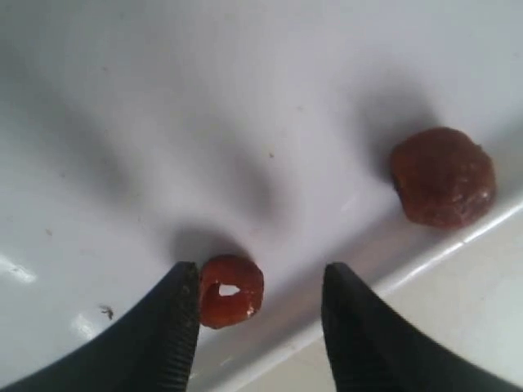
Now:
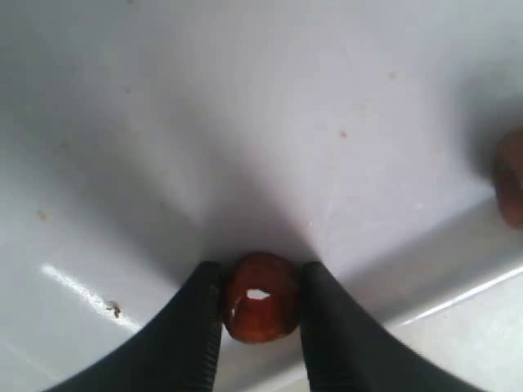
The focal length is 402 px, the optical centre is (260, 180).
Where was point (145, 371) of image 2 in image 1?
on the gripper
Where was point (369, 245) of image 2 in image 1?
[308, 247]
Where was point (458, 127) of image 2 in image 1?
[356, 145]
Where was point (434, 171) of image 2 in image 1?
[346, 181]
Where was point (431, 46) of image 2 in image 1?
[321, 87]
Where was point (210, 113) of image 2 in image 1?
[168, 147]
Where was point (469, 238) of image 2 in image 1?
[387, 236]
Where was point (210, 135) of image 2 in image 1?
[170, 164]
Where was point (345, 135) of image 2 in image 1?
[271, 157]
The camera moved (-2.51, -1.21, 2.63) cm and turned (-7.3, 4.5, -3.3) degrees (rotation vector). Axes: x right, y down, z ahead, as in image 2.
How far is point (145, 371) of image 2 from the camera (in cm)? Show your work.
Match in image 1: it moves with the camera, so can't triangulate
Depth by eye ≈ 6.5 cm
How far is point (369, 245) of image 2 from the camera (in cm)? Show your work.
Match in image 1: (308, 247)
Lens distortion: small
Corrected for the turn = (308, 247) rotated by (7.3, -4.5, 3.3) degrees = (273, 197)
Shift in x = 273 - 369 = -96 px
Pixels from centre = 273 - 260 = 13 px
Depth = (focal length · move right - pixels from centre · move ahead) / shift = (402 · (-2.51) - 13 · 2.63) / (-96) = (-1009.02 - 34.19) / (-96) = -1043.21 / (-96) = 10.9 cm
